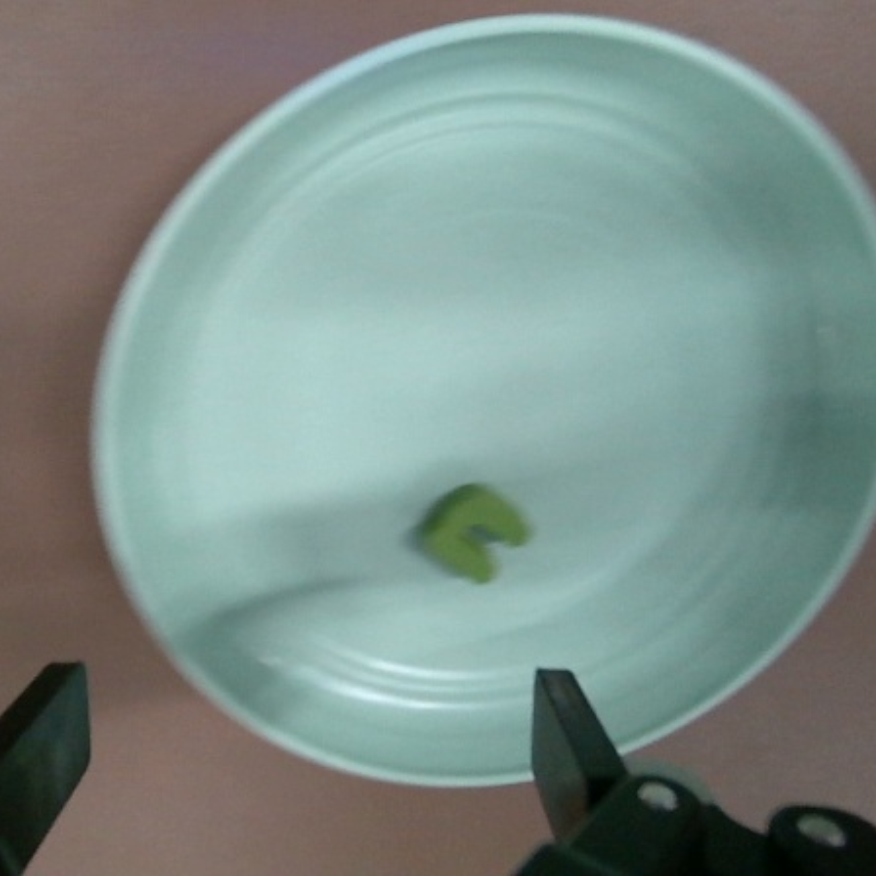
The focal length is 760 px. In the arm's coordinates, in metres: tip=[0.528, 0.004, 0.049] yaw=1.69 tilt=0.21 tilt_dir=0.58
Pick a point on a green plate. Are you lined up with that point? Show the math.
Green plate: pixel (554, 261)
Where the gripper would land: (308, 570)
Offset right in the picture ≈ 0.064 m
Offset up in the picture ≈ 0.084 m
Picture right, in the arm's axes = (cos(yaw), sin(yaw)) = (cos(1.69), sin(1.69)) = (-0.119, 0.993)
Picture up, in the arm's axes = (-sin(yaw), cos(yaw)) = (-0.993, -0.119)
Move = offset right · picture right + offset up · picture up = 0.064 · (-0.119, 0.993) + 0.084 · (-0.993, -0.119) = (-0.091, 0.054) m
Target = tip + move = (0.528, 0.004) + (-0.091, 0.054) = (0.437, 0.058) m
Length of the move = √((-0.091)² + 0.054²) = 0.106 m
Lined up (within 0.02 m)? 0.106 ≥ 0.02, so no
